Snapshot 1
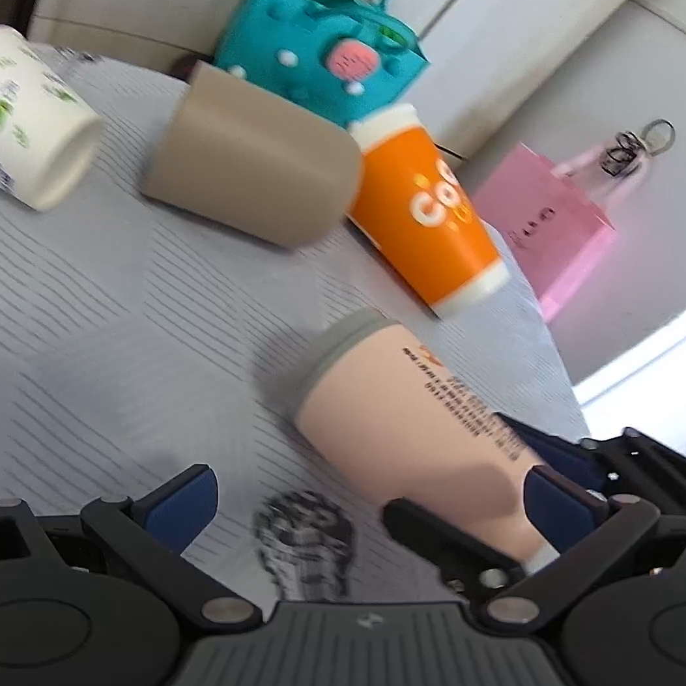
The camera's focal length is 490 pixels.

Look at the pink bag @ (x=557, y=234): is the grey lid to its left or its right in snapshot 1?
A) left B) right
A
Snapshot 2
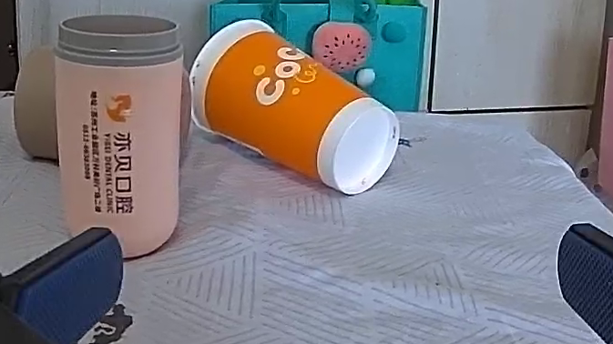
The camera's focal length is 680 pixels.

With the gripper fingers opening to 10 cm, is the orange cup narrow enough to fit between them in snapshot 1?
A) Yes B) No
A
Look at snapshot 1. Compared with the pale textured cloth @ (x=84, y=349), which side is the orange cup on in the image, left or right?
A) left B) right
B
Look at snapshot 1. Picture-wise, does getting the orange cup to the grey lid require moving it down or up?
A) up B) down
B
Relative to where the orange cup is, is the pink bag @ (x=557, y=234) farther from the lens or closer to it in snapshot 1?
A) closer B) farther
B
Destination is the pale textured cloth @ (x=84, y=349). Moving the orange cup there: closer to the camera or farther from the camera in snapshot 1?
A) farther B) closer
B
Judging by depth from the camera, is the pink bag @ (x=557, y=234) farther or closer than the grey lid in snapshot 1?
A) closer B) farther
B
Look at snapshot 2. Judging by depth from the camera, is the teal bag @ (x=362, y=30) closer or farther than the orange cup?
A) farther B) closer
A
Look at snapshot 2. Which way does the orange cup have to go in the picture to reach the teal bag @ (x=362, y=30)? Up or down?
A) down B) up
B
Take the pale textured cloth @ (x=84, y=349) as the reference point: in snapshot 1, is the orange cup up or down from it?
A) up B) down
A
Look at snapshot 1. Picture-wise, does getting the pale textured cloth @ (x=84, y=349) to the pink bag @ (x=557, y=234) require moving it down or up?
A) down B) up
B
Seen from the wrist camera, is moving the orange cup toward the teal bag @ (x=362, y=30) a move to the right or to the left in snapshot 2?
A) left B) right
B
